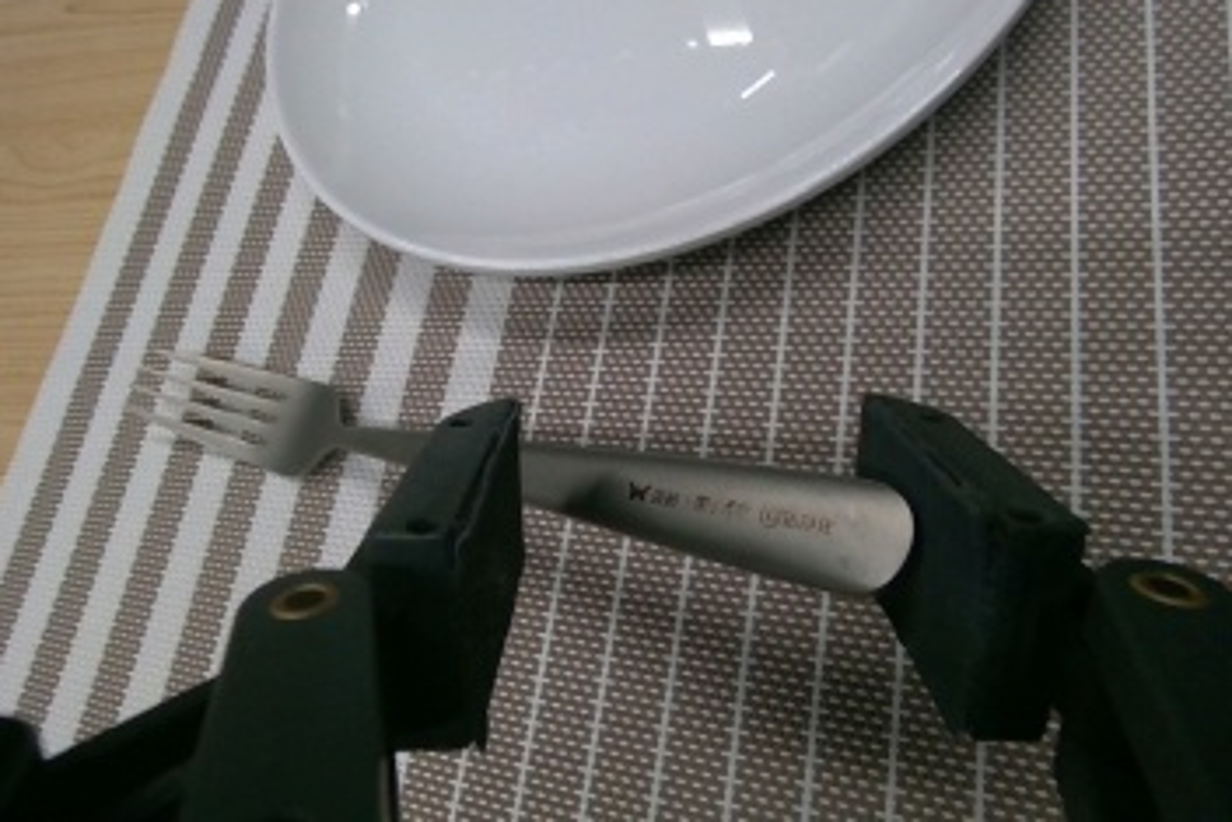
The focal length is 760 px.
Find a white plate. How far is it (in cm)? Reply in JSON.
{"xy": [551, 127], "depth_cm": 18.6}
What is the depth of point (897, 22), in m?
0.160
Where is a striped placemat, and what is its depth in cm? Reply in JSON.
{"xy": [1069, 271], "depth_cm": 14.0}
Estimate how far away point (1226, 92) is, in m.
0.141
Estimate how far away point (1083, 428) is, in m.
0.131
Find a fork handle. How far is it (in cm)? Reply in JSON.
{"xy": [813, 529], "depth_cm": 8.7}
